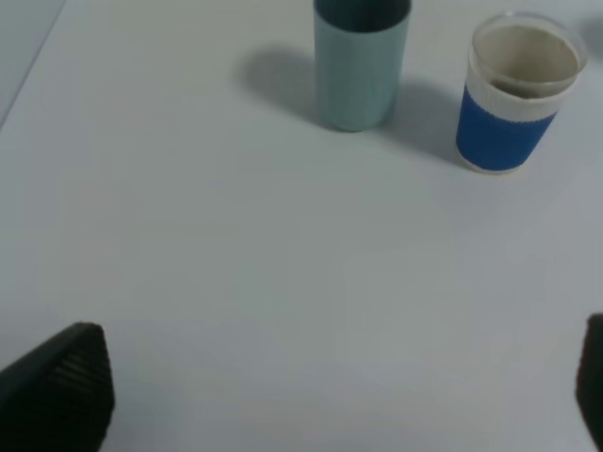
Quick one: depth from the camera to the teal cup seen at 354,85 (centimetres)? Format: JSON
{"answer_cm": 42}
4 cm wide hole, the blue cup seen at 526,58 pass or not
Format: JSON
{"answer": false}
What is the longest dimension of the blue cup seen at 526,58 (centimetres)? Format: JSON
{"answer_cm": 11}
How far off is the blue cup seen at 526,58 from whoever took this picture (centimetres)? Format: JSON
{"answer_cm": 39}
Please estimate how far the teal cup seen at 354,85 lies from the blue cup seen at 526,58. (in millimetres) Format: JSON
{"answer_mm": 117}
